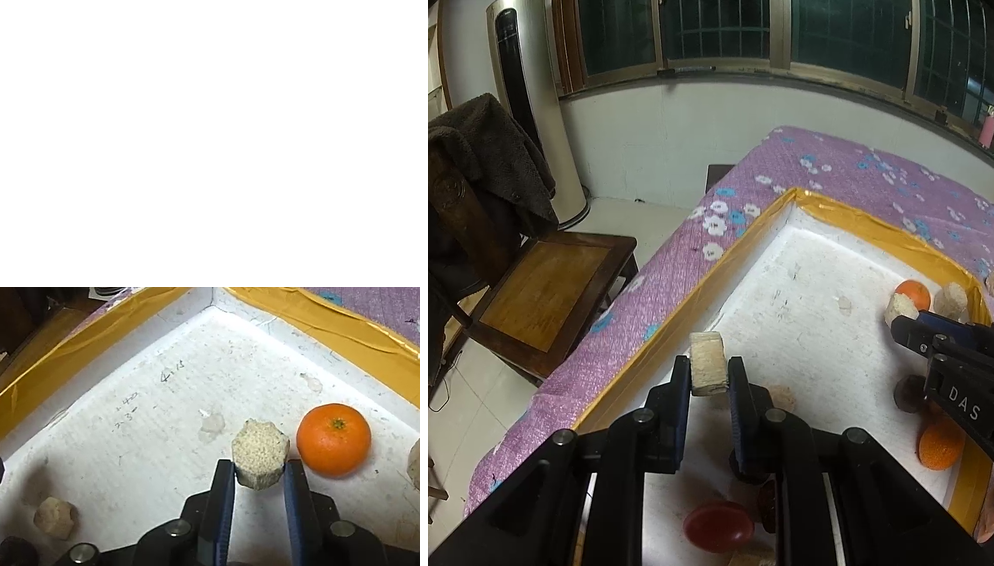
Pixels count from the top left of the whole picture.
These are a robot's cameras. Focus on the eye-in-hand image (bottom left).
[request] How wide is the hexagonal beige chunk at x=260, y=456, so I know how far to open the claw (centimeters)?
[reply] The width of the hexagonal beige chunk at x=260, y=456 is 2.2 centimetres.
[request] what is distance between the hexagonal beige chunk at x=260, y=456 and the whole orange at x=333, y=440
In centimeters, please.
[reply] In the real scene, the hexagonal beige chunk at x=260, y=456 and the whole orange at x=333, y=440 are separated by 3.3 centimetres, point to point.
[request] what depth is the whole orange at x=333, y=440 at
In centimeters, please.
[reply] In camera coordinates, the whole orange at x=333, y=440 has a depth of 12.9 centimetres.
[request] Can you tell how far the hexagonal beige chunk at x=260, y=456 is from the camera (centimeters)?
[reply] From where the picture was taken, the hexagonal beige chunk at x=260, y=456 is about 11.9 centimetres away.
